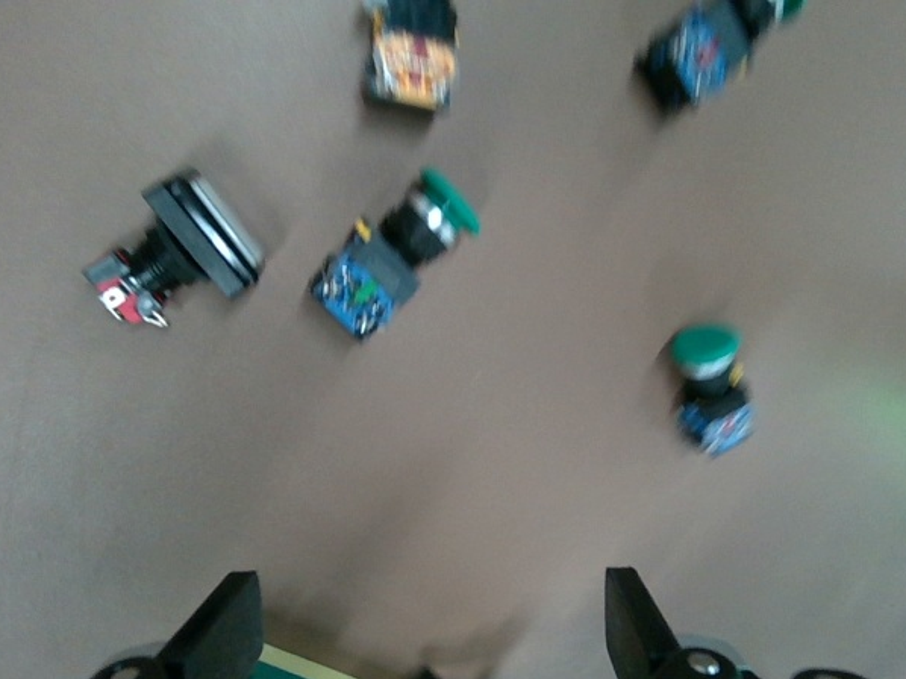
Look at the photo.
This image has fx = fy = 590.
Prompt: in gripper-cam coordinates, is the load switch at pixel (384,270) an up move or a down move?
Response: up

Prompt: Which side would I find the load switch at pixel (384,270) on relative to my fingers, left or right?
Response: left

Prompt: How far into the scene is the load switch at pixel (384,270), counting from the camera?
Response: 0.255 meters

